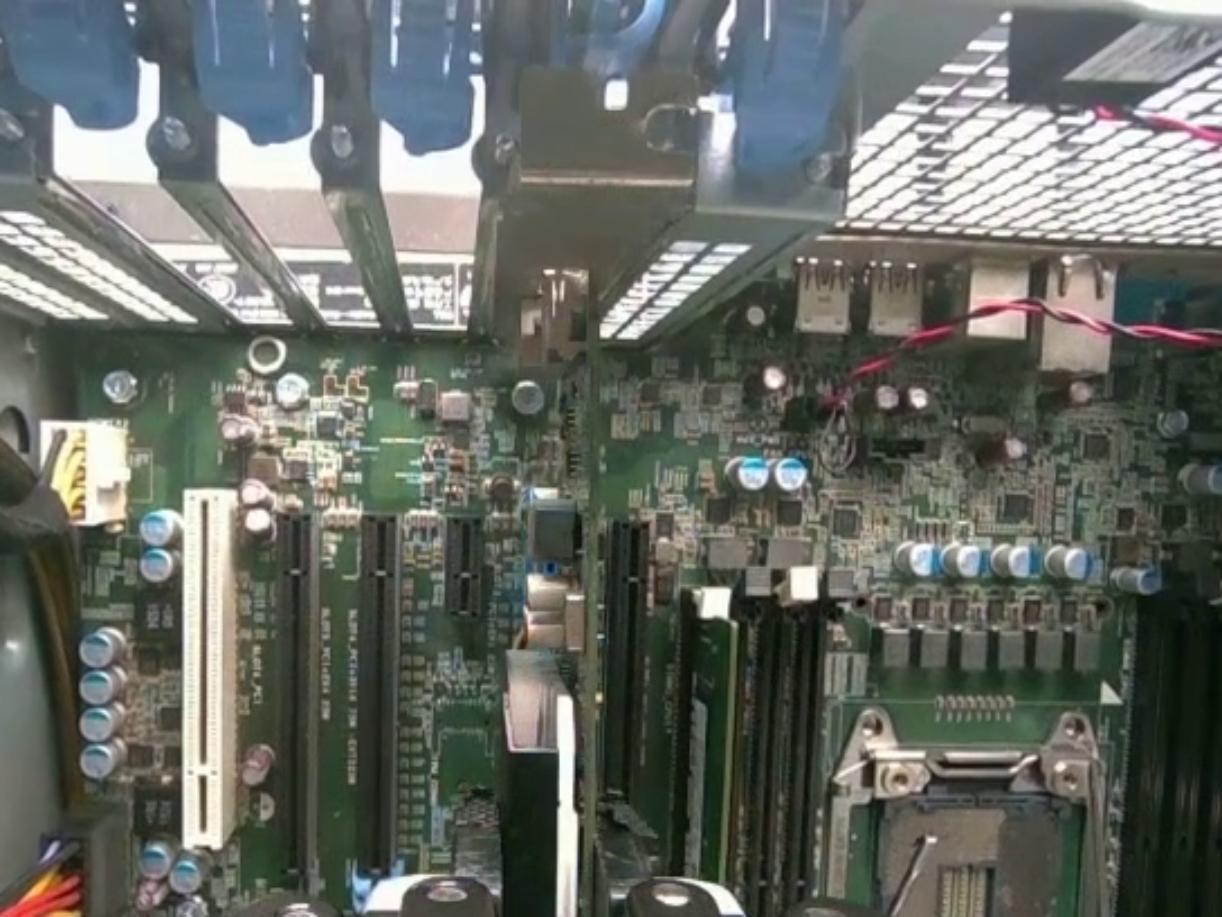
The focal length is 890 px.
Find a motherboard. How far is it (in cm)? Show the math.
Pixel: (830, 583)
Edges: (85, 581), (1132, 643)
Span in pixels = √((1132 − 85)² + (643 − 581)²) = 1049 px
Real span ≈ 27.3 cm
Distance from the camera = focal length × real span / span in pixels = 890 × 27.3 / 1049 = 23.2 cm
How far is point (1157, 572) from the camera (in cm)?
23.2
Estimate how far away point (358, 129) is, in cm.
10.8
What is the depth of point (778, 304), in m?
0.213
